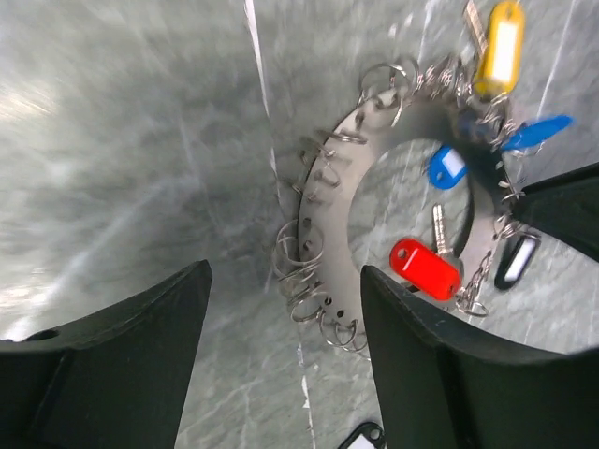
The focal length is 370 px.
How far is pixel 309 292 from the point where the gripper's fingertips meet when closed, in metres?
0.045

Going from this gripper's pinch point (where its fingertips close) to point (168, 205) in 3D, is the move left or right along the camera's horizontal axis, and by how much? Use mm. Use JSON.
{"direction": "left", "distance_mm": 47}

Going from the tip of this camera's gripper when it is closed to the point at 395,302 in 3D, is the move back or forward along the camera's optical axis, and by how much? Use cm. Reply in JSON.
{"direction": "back", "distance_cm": 4.9}

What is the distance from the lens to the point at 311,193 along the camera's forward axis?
17.6 cm

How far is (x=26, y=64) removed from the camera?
11.9 cm

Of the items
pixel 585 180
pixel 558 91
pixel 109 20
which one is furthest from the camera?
pixel 558 91

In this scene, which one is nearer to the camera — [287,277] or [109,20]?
[109,20]

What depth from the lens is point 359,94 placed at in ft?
0.569

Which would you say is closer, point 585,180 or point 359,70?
point 359,70

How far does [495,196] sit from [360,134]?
112 mm

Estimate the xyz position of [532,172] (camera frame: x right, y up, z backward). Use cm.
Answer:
(15.7, 3.6, -24.3)

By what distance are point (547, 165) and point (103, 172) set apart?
26.8 cm

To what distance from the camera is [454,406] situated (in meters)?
0.060

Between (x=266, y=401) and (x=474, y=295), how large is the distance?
154 mm

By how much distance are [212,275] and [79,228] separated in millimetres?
56

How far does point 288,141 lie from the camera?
0.164 m

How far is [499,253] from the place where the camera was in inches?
9.82

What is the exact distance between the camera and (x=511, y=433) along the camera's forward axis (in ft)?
0.164

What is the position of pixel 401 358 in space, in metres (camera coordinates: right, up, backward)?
(0.026, -0.033, -0.091)

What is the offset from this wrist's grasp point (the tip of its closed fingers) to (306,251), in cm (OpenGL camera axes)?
(1.0, 0.6, -3.3)

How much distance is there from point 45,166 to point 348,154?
12.6cm

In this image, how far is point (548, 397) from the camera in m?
0.042

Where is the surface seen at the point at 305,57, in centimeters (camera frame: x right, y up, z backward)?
(0.3, 7.3, -15.8)

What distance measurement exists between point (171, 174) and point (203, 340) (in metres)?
0.078

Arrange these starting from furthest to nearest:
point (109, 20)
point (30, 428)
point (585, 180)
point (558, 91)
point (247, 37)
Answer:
point (558, 91) > point (585, 180) > point (247, 37) > point (109, 20) > point (30, 428)

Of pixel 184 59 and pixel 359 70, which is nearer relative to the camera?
pixel 184 59

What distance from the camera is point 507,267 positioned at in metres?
0.251
